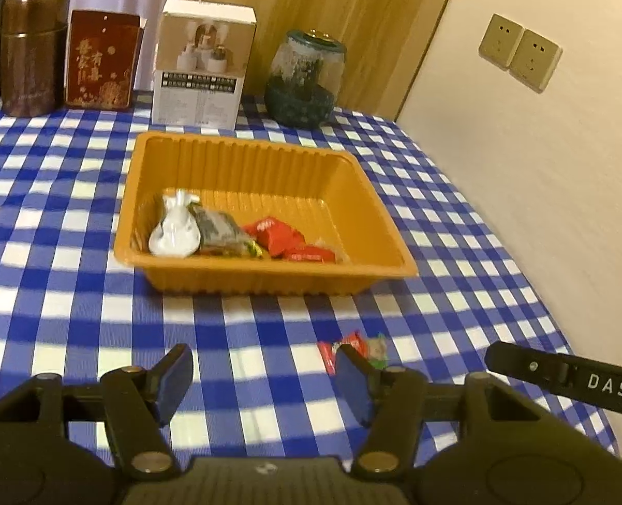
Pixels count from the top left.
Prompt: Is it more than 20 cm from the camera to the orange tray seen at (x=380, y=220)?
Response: Yep

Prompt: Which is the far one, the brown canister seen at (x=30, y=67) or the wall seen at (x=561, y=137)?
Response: The wall

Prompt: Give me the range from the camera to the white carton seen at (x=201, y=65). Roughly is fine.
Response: Roughly 49 cm

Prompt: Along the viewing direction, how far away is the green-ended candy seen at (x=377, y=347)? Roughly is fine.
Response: Roughly 35 cm

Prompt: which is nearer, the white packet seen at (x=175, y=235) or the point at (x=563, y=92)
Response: The white packet seen at (x=175, y=235)

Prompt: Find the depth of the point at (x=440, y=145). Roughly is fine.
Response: Roughly 74 cm

